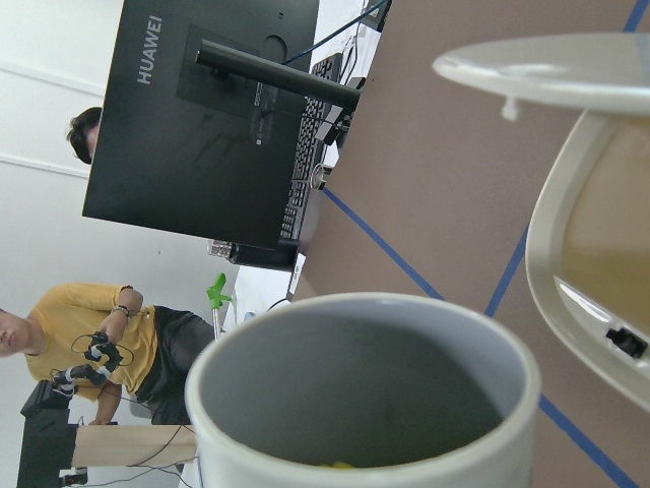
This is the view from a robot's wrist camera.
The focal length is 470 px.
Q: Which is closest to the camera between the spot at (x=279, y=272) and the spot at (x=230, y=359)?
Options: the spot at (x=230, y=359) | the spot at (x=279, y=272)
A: the spot at (x=230, y=359)
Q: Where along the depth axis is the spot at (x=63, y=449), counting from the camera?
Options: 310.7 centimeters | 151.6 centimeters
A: 151.6 centimeters
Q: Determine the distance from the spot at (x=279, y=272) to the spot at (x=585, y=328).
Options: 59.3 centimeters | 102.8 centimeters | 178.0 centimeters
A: 102.8 centimeters
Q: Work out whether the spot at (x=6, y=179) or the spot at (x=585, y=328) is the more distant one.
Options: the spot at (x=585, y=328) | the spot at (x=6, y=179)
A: the spot at (x=6, y=179)
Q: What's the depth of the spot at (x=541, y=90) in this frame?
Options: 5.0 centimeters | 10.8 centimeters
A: 10.8 centimeters
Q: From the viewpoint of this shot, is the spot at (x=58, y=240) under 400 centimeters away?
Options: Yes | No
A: Yes
